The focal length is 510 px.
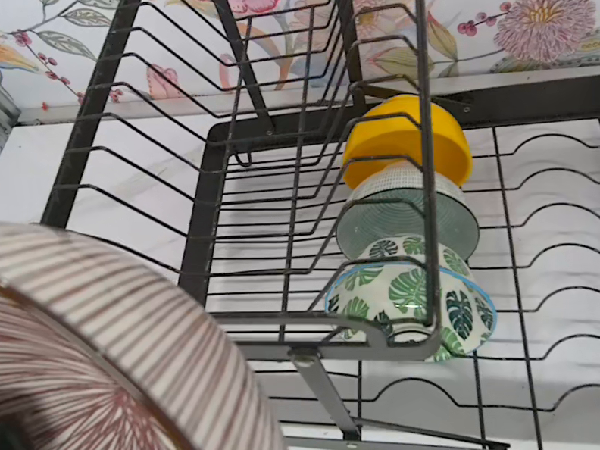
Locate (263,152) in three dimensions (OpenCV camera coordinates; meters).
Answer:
(-0.042, -0.076, 0.565)

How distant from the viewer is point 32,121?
738 millimetres

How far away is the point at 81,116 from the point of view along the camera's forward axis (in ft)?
1.001

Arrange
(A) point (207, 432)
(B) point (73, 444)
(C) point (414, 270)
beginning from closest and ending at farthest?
(A) point (207, 432) → (B) point (73, 444) → (C) point (414, 270)

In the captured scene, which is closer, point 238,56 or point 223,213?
point 238,56

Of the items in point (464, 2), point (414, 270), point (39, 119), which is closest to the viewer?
point (414, 270)

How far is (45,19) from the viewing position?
0.608 metres

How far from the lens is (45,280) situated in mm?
70

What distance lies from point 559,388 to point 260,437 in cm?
37.0

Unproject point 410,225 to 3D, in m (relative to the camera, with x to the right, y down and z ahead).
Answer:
(0.078, 0.000, 0.365)

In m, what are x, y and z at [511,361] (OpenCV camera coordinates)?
(0.160, 0.097, 0.395)

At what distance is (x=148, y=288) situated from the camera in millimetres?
83

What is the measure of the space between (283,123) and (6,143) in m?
0.440

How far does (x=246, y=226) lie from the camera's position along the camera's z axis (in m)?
0.523

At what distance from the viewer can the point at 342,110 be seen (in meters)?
0.473

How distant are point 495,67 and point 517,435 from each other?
14.73 inches

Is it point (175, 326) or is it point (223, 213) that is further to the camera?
point (223, 213)

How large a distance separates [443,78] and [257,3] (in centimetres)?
22.8

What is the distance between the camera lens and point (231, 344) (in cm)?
8.9

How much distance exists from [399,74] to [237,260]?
0.255m

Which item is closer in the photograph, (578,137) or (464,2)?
(578,137)

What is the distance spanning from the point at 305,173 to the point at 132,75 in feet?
0.975

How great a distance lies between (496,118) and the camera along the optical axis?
0.479 metres
